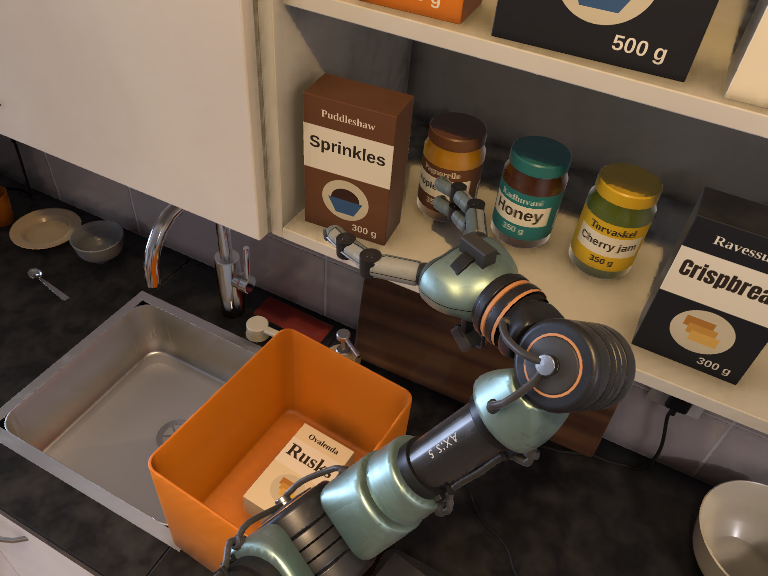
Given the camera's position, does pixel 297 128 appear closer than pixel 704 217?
No

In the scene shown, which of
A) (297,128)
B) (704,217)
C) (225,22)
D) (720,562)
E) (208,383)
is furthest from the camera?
(208,383)

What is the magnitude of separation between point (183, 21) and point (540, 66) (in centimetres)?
32.8

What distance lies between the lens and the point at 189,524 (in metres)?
0.85

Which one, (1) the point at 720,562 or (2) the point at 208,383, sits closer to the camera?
(1) the point at 720,562

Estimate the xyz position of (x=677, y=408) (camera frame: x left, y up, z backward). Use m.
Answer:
(-0.459, -0.189, -0.992)

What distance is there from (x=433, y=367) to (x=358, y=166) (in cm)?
59.5

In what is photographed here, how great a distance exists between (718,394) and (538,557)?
517 mm

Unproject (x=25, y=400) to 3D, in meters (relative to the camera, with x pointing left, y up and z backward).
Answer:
(0.638, -0.200, -1.129)

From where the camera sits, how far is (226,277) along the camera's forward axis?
122.4 cm

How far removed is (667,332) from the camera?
1.970 ft

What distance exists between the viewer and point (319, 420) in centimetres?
111.9

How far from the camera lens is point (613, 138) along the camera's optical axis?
811mm

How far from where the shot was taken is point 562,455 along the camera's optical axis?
1.13m

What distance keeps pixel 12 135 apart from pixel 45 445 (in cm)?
65.5

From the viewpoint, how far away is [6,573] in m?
1.59

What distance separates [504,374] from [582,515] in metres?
0.68

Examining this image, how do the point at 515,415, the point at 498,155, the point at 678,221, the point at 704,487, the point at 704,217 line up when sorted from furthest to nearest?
the point at 704,487, the point at 498,155, the point at 678,221, the point at 704,217, the point at 515,415

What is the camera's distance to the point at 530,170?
2.156 ft

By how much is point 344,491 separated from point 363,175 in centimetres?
31.3

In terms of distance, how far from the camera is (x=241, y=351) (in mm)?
1259

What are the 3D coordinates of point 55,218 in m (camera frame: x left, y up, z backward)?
(0.768, 0.162, -1.483)

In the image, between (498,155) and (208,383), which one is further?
(208,383)
